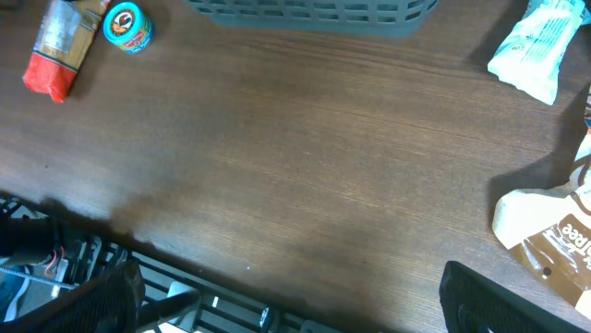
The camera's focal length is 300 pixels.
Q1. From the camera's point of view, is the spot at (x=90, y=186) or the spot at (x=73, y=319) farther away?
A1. spot at (x=90, y=186)

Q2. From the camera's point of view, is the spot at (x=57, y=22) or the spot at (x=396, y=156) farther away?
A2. spot at (x=57, y=22)

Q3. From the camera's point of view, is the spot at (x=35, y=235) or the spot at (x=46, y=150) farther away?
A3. spot at (x=46, y=150)

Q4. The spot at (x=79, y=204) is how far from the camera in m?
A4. 0.473

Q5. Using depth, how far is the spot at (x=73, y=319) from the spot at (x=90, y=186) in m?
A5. 0.493

